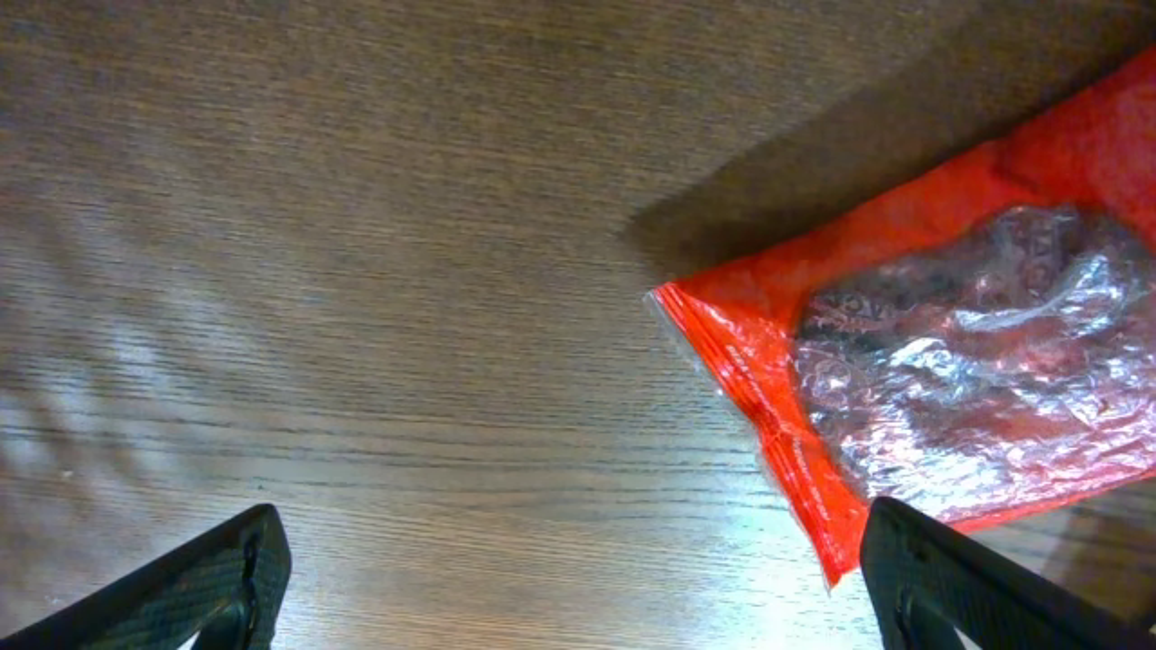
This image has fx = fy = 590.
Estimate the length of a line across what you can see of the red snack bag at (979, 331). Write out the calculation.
Physical span ≈ 9.5 cm
Opposite edges: (909, 185), (1063, 503)
Apparent span = √((1063 − 909)² + (503 − 185)²) = 353 px
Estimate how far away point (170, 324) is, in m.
0.170
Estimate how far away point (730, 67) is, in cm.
14.0
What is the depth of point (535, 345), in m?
0.172
